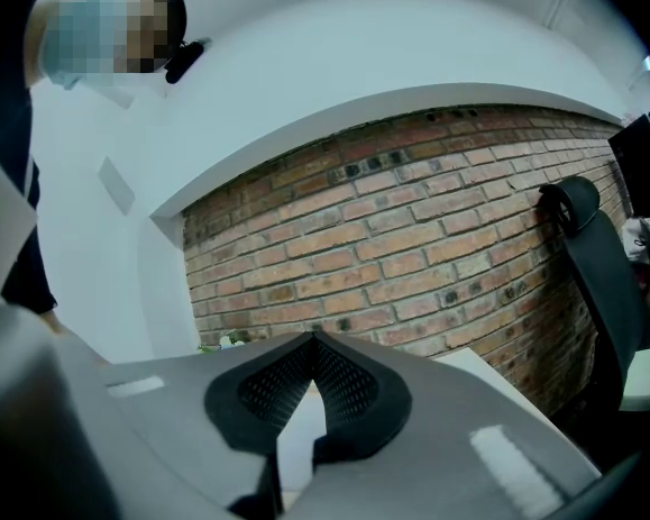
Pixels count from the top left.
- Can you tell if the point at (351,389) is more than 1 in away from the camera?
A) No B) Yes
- B
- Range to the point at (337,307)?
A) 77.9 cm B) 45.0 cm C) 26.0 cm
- B
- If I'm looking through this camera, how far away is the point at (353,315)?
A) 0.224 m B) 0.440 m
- B
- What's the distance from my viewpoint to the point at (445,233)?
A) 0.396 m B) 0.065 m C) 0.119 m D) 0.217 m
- A
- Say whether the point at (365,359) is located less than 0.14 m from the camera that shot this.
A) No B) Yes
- B
